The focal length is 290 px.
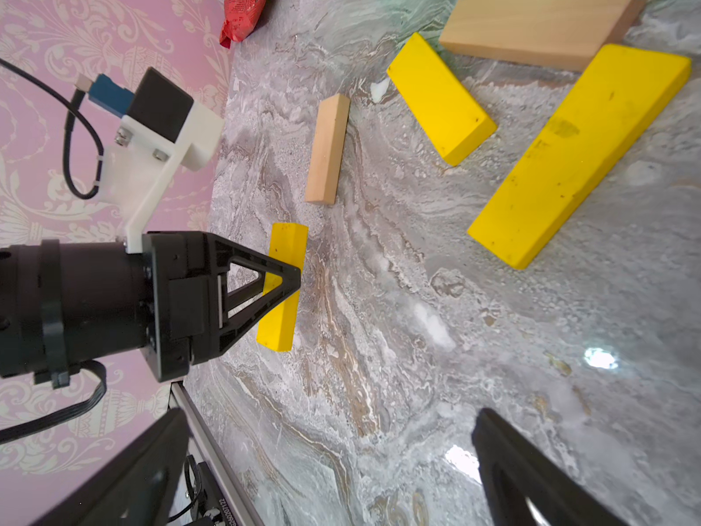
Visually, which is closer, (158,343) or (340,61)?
(158,343)

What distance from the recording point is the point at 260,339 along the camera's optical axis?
226mm

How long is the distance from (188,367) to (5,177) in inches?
19.70

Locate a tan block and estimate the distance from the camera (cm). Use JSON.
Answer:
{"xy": [538, 27], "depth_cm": 15.1}

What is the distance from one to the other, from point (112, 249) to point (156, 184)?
3.8 cm

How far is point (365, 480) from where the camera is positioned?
0.696 ft

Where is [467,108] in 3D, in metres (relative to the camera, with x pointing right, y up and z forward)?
(0.065, 0.082, 0.172)

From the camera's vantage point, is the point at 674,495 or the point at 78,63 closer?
the point at 674,495

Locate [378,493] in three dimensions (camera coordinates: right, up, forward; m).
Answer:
(0.018, -0.144, 0.203)

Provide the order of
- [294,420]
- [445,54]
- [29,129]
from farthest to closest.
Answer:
[29,129]
[294,420]
[445,54]

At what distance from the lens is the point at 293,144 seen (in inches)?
12.98

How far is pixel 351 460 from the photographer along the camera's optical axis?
0.730 ft

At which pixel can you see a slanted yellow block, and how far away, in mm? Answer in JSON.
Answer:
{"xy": [441, 97], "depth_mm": 184}

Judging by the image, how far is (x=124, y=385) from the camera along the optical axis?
51.1cm

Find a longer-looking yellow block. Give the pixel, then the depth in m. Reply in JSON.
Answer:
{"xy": [579, 155], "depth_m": 0.134}

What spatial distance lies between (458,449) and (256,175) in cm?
35.3

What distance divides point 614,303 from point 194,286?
18.5 centimetres

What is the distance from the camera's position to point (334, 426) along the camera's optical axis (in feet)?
0.781

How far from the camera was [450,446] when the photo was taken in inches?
6.83

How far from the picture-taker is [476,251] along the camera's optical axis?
6.88 inches
